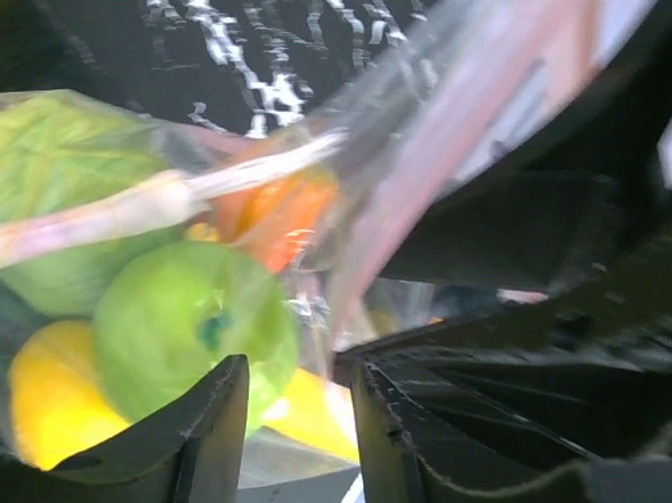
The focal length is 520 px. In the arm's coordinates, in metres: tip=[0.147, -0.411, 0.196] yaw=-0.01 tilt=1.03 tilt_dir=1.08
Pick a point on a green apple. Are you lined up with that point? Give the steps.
Green apple: at (190, 305)
Spot straight below the gripper: (104, 335)
Offset right in the image ≈ -0.014 m (measured in the arm's xy plane; from this camera angle, the point appears right of the landing spot)
Offset up in the image ≈ 0.019 m
Image right, in the arm's axes = (cos(yaw), sin(yaw)) = (cos(-0.01), sin(-0.01)) = (1.000, -0.010)
Image up, in the arm's axes = (-sin(yaw), cos(yaw)) = (0.010, 1.000)
Move = offset right × image right + offset up × image up = -0.014 × (1.000, -0.010) + 0.019 × (0.010, 1.000) = (-0.014, 0.019) m
Goal = tip + move = (0.147, -0.411) + (-0.014, 0.019) = (0.133, -0.392) m
Length of the move = √((-0.014)² + 0.019²) = 0.024 m
Lined up (within 0.02 m)? 0.024 ≥ 0.02, so no
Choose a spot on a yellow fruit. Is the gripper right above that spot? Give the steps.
Yellow fruit: at (63, 415)
Spot straight below the gripper: (104, 335)
Offset right in the image ≈ -0.041 m
Offset up in the image ≈ -0.026 m
Image right, in the arm's axes = (cos(yaw), sin(yaw)) = (cos(-0.01), sin(-0.01)) = (1.000, -0.010)
Image up, in the arm's axes = (-sin(yaw), cos(yaw)) = (0.010, 1.000)
Move = offset right × image right + offset up × image up = -0.041 × (1.000, -0.010) + (-0.026) × (0.010, 1.000) = (-0.041, -0.026) m
Goal = tip + move = (0.147, -0.411) + (-0.041, -0.026) = (0.106, -0.437) m
Length of the move = √((-0.041)² + (-0.026)²) = 0.049 m
Lined up (within 0.02 m)? 0.049 ≥ 0.02, so no
